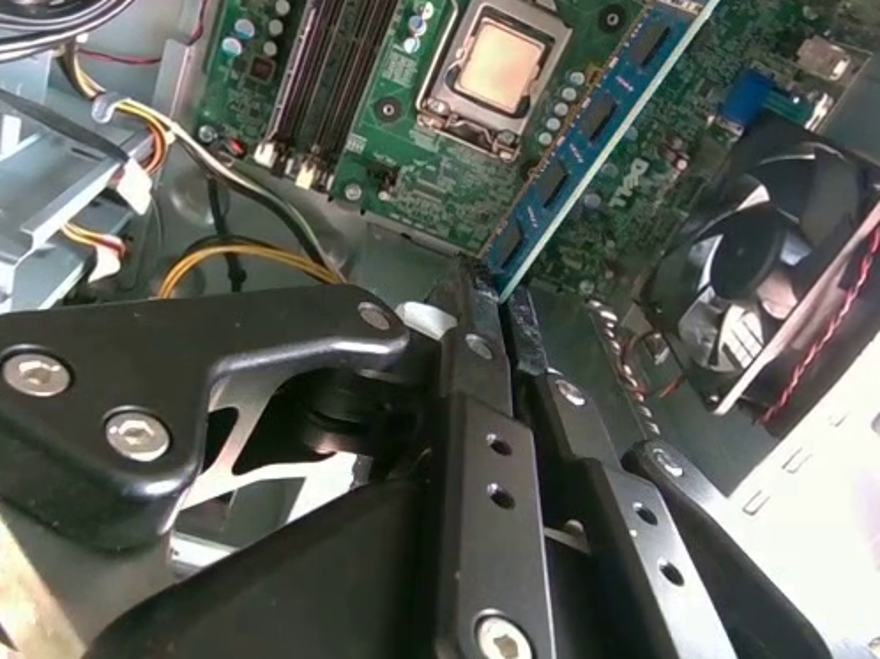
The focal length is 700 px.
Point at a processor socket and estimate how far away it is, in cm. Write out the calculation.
Pixel: (495, 64)
Endpoints: (446, 41), (545, 85)
Apparent span = sqrt((545 - 446)^2 + (85 - 41)^2) = 108 px
Actual span: about 4.8 cm
Distance from the camera = focal length * actual span / apparent span = 700 * 4.8 / 108 = 31.1 cm
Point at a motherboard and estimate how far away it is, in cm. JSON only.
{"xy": [417, 68], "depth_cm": 31.1}
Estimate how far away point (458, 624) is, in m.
0.065
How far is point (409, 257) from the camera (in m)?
0.357
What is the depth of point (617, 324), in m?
0.365
